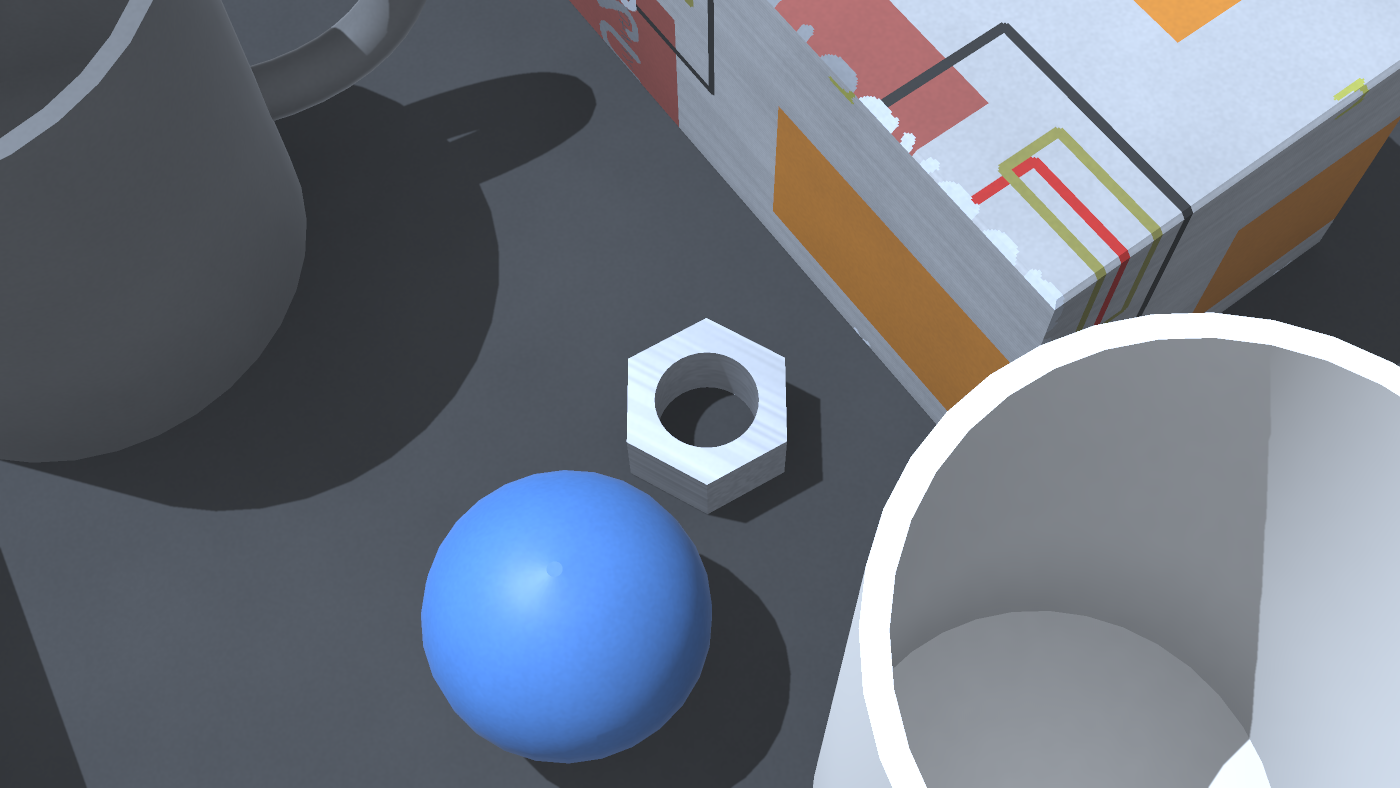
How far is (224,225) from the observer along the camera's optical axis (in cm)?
25.9

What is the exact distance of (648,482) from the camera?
0.914 feet

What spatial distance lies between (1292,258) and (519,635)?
0.155m

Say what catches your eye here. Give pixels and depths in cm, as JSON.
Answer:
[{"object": "ball", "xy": [566, 616], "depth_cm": 22.6}]

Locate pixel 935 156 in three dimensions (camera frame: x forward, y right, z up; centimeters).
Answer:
(22.9, 3.2, 3.3)

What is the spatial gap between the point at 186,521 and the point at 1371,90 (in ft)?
0.641

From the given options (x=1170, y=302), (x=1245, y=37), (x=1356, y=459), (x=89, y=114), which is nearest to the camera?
(x=1356, y=459)

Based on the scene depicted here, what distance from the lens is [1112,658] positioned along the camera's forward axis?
0.261m

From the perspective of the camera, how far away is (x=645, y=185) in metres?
0.302

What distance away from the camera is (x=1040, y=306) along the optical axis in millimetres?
223

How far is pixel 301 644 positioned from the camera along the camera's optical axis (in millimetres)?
268

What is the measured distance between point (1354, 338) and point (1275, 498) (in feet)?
0.316

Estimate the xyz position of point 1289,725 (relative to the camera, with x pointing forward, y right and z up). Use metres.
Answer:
(0.240, 0.085, -0.048)

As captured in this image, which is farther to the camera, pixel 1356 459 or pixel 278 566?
pixel 278 566

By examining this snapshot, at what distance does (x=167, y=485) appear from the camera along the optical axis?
0.916 feet

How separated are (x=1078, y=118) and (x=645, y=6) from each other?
0.087 meters

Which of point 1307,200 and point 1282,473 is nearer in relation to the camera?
point 1282,473

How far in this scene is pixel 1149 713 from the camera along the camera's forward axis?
257mm
